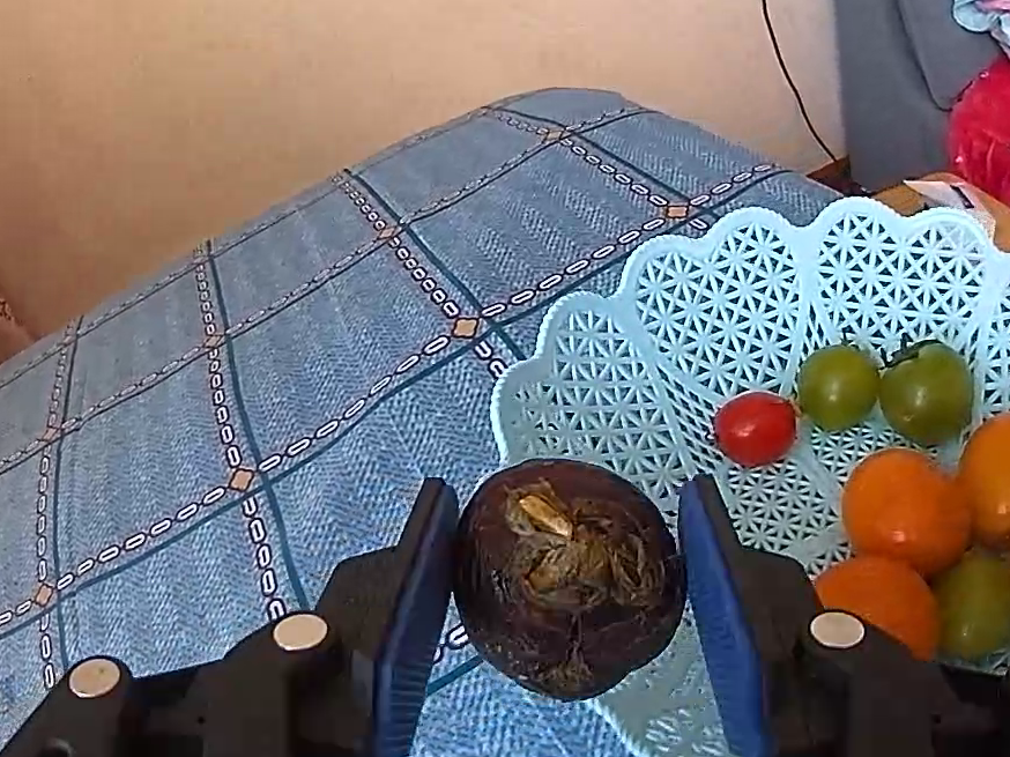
- Which way, left or right in the camera's view, would the small red tomato at (752, 427) move if kicked on the side turned toward the dark brown round fruit at (567, 592)?
- right
- If only the left half of the picture were blacked out, would the small red tomato at (752, 427) be mostly blacked out too?
- no
